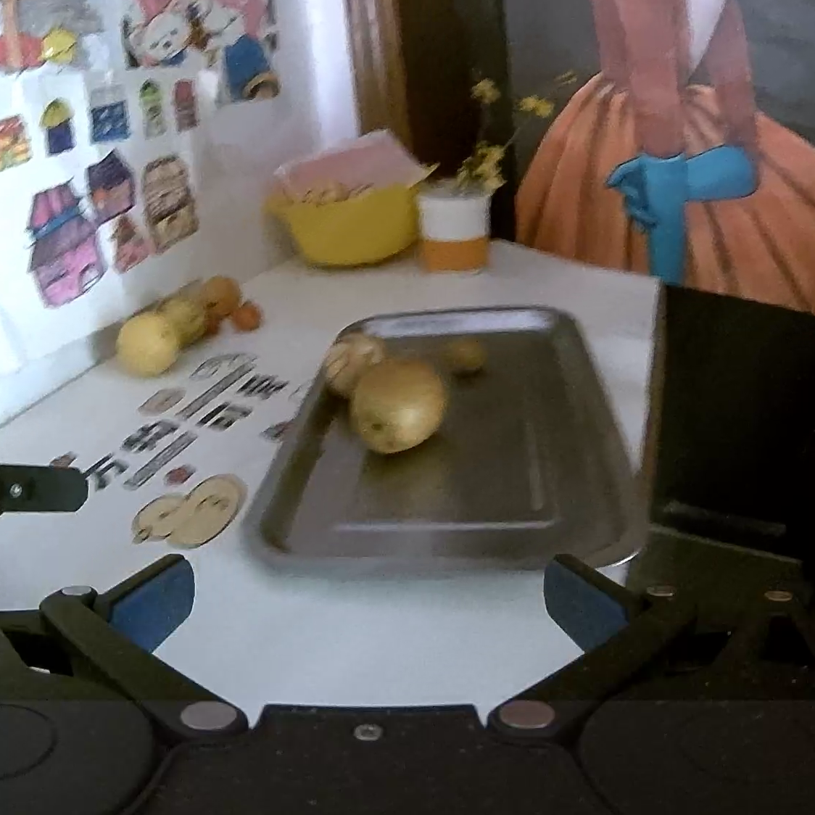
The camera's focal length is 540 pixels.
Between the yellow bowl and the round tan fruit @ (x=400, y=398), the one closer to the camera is the round tan fruit.
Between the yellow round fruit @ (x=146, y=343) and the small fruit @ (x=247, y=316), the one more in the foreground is the yellow round fruit.
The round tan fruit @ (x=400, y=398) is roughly 6 cm across.
